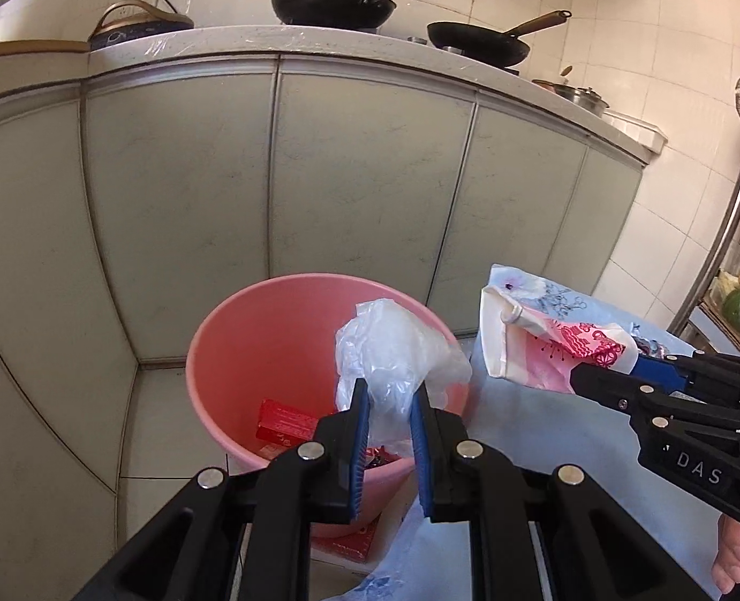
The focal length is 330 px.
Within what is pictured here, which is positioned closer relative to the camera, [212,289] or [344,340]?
[344,340]

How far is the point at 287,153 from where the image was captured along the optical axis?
542mm

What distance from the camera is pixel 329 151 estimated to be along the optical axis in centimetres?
56.2

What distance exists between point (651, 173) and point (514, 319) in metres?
1.19

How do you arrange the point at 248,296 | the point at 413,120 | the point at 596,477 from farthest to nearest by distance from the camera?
1. the point at 413,120
2. the point at 248,296
3. the point at 596,477

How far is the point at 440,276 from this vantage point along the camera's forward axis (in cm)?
82.2

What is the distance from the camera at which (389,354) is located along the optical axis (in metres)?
0.12

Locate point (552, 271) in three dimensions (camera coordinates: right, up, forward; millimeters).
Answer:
(586, 96, 945)

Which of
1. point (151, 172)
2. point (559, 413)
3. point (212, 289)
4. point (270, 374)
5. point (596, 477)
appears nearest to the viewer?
point (596, 477)

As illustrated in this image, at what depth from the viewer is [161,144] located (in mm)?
451

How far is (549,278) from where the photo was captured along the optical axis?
0.96 metres

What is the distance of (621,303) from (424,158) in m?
0.95

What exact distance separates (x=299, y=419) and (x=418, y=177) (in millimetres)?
517

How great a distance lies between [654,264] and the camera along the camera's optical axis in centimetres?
81.7

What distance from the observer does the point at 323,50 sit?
0.43 meters

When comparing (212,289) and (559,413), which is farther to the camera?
(212,289)

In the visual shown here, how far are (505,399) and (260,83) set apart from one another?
1.883 ft

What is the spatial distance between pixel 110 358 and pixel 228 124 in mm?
536

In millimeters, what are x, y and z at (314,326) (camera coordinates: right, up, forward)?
(-62, -29, 364)

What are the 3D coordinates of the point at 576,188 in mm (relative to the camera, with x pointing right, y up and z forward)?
(579, 324, 764)

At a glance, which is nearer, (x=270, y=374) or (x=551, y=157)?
(x=270, y=374)

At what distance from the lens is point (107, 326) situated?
54.1cm

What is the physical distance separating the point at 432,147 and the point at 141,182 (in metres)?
0.57
